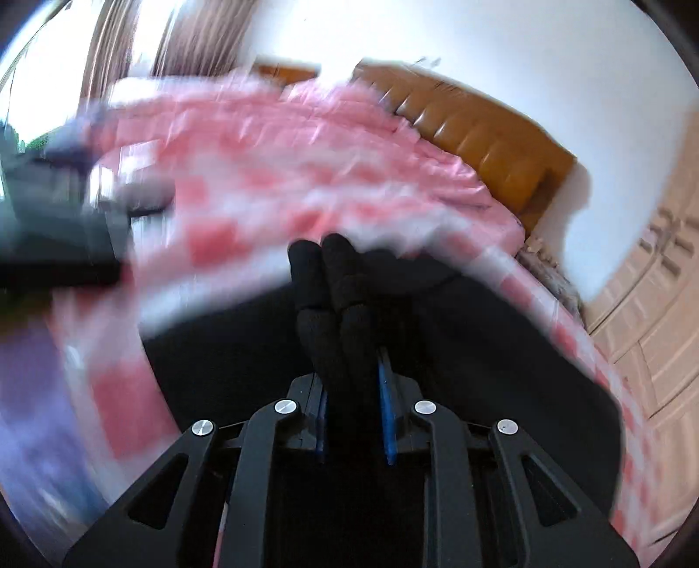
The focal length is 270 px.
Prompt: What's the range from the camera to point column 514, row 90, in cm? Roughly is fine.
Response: Around 111 centimeters.

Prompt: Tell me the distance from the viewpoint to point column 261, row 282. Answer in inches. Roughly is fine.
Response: I'd say 9 inches.

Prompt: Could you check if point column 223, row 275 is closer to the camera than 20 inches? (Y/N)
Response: Y

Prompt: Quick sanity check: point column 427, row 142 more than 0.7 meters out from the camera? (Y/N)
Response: Y

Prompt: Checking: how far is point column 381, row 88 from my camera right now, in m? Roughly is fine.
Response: The camera is 1.59 meters from point column 381, row 88.

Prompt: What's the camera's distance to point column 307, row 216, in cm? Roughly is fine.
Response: Around 32 centimeters.

